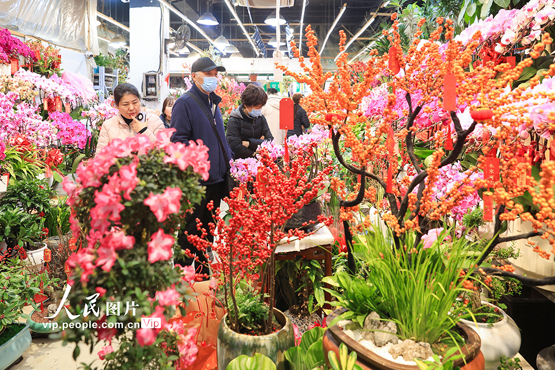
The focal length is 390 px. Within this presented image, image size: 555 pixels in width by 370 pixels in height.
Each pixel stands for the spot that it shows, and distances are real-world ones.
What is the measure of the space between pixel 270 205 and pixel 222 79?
6941mm

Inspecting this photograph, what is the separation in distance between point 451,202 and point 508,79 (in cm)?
37

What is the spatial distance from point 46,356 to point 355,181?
2.61m

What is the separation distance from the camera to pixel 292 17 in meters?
12.3

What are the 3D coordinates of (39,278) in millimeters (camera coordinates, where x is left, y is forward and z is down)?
(1470, 2424, 577)

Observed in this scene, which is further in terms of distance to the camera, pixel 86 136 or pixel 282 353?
pixel 86 136

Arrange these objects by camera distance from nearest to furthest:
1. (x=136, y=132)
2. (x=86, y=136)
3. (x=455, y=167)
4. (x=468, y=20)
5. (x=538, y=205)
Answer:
1. (x=538, y=205)
2. (x=455, y=167)
3. (x=468, y=20)
4. (x=136, y=132)
5. (x=86, y=136)

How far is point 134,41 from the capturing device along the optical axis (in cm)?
782

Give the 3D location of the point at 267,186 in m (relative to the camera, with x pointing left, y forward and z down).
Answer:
(0.03, 1.32, 0.01)

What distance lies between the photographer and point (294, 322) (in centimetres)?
239

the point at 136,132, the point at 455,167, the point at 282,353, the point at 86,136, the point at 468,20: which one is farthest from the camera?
the point at 86,136

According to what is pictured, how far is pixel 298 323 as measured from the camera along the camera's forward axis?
2377mm

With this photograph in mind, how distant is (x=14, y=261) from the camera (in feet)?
8.41

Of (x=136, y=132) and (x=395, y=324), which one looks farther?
(x=136, y=132)

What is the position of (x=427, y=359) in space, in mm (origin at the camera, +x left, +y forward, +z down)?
(-393, 1027, 459)

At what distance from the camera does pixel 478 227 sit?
6.63ft

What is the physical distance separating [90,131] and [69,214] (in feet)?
3.28

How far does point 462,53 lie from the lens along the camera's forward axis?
3.81ft

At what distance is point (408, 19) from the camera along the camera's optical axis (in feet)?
16.9

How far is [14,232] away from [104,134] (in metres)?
1.18

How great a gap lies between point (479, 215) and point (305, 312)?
1183 mm

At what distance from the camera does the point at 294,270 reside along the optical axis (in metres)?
2.37

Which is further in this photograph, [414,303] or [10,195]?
[10,195]
